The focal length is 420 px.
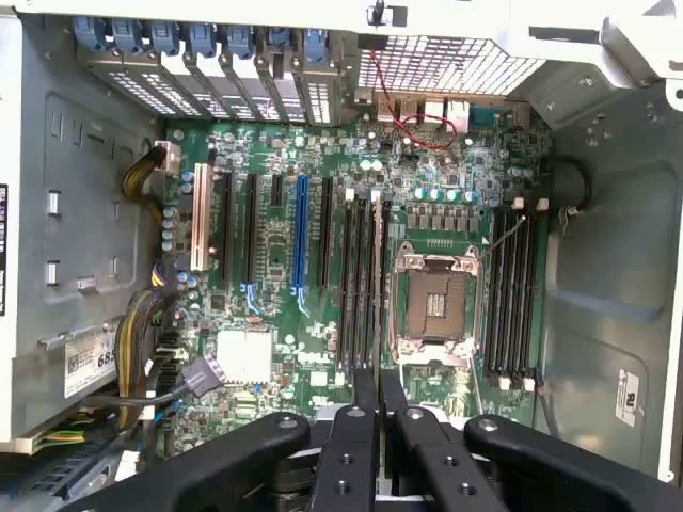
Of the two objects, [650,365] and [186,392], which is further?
[186,392]

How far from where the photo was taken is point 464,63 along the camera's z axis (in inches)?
9.98

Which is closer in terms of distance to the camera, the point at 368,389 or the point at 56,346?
the point at 368,389

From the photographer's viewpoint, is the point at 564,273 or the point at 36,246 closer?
the point at 36,246

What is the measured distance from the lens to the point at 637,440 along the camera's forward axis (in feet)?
0.797

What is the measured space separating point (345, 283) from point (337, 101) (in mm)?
141

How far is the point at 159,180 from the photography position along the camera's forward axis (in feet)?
1.110

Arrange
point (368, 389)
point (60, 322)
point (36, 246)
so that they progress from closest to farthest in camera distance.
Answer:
1. point (368, 389)
2. point (36, 246)
3. point (60, 322)

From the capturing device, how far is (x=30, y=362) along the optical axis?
0.710ft

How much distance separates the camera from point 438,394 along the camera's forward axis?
354 mm

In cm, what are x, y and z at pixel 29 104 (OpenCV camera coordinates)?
(-15.3, -7.7, 20.4)

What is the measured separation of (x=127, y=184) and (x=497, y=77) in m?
0.256

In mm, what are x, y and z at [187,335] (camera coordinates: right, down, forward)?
(-128, 62, 350)

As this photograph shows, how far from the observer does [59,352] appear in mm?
238

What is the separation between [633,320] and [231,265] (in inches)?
11.18

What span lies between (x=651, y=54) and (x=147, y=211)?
1.103ft

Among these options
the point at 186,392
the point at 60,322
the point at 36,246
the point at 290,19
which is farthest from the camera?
the point at 186,392

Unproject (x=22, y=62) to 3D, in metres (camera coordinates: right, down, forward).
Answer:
(-0.152, -0.095, 0.199)

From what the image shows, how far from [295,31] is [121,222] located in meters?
0.176

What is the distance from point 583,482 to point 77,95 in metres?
0.289

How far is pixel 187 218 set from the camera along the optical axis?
1.127ft

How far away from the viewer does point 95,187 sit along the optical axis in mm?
262

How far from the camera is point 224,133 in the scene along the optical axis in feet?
1.125
